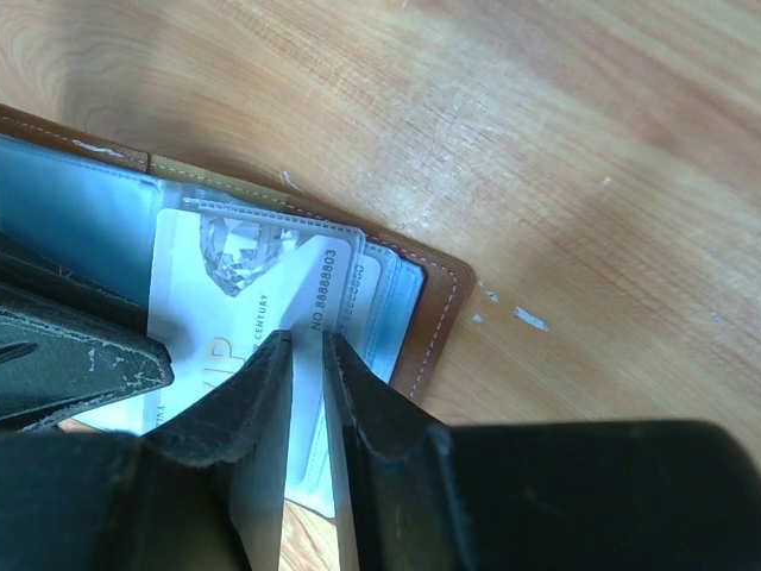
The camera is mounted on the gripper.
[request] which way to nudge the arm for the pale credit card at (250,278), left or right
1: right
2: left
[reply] 2
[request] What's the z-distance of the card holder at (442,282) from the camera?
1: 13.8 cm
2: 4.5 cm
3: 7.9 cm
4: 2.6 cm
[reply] 1
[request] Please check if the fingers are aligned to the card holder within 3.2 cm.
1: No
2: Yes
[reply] 1
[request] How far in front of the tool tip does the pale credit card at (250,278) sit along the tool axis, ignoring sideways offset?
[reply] 1.2 cm
